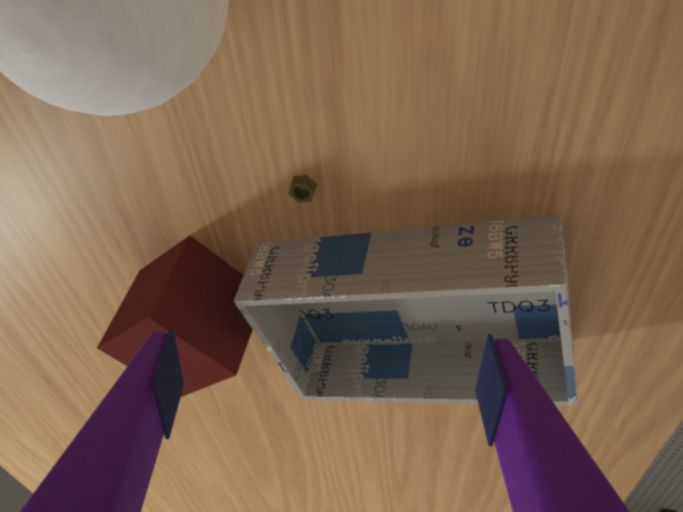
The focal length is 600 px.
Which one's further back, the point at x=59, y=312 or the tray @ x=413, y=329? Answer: point at x=59, y=312
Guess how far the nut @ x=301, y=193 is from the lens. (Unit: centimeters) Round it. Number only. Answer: 23
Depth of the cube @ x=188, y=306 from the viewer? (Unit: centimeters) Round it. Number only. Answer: 26
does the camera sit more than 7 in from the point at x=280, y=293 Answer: yes
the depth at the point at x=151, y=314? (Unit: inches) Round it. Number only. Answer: 9
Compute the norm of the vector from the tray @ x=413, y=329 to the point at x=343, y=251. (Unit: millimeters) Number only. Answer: 64
